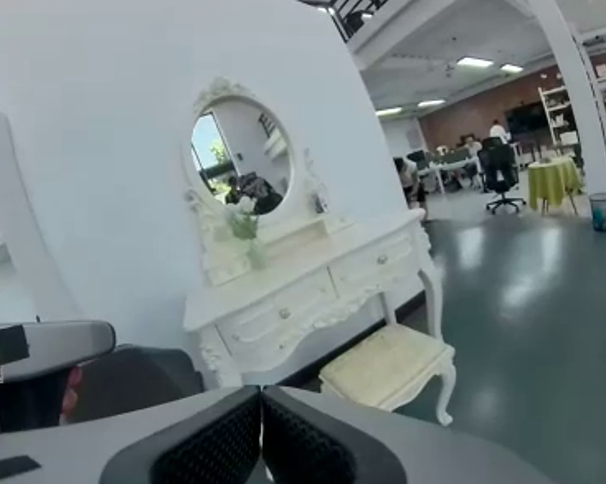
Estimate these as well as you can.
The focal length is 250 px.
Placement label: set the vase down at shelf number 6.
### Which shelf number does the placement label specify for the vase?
Shelf number 6.

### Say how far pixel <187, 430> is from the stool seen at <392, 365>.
77.8 centimetres.

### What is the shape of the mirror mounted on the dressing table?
The mirror is round.

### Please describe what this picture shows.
The picture shows a white ornate piece of furniture with drawers against a white wall, with an open office area in the background and part of a gripper in the foreground.

